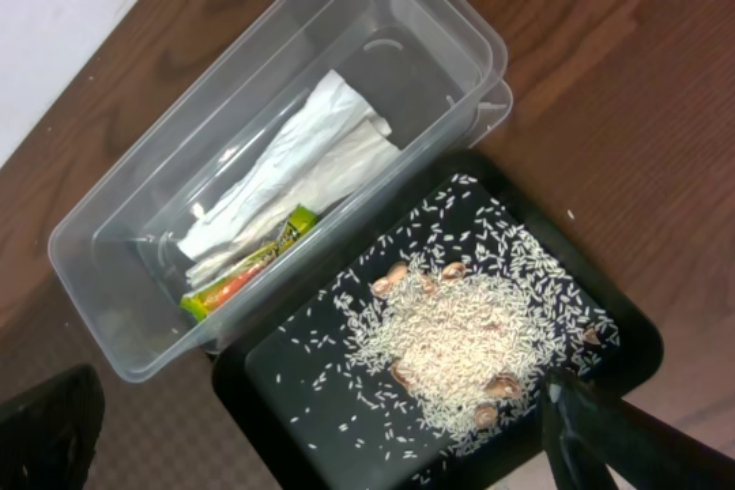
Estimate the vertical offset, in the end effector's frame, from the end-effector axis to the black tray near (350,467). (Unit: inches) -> 9.4 down
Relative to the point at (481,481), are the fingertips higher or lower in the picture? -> higher
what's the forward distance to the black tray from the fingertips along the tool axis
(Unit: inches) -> 6.9
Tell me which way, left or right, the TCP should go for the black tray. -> right
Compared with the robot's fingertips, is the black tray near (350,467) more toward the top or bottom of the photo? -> bottom
